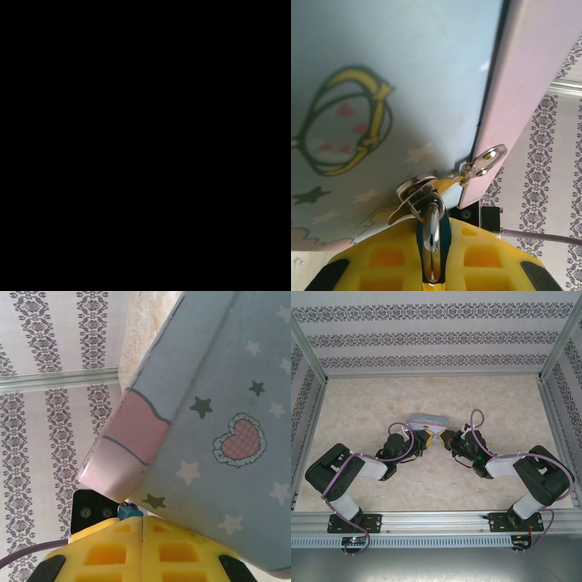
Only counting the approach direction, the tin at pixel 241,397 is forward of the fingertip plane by 1.8 centimetres.
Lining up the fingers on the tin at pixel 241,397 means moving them 3.6 centimetres right and 4.6 centimetres up.
